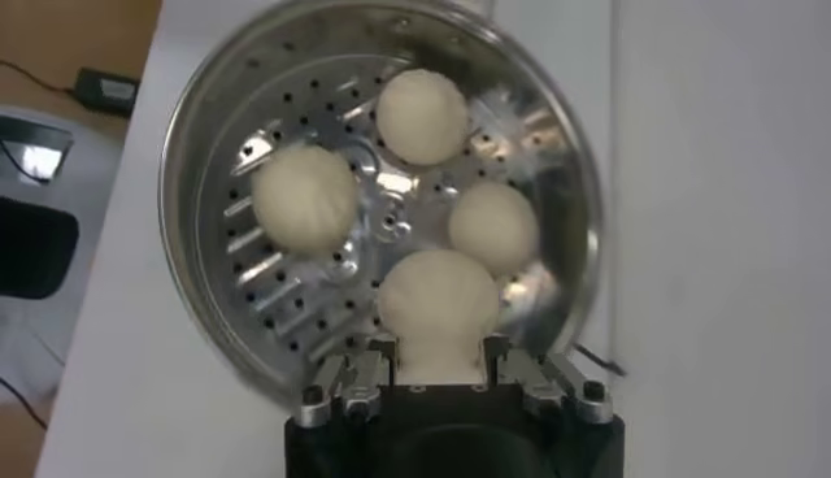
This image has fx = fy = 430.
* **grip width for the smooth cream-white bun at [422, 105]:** 2.8 in.
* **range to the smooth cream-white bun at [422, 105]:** 12.8 in.
